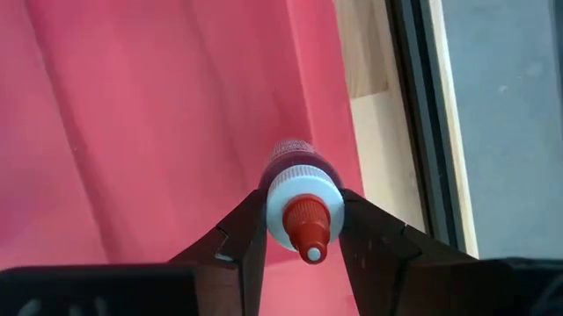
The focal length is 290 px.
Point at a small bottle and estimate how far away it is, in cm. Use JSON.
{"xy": [300, 180], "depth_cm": 9.3}
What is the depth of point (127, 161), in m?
0.201
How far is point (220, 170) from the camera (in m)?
0.208
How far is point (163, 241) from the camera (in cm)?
21.2
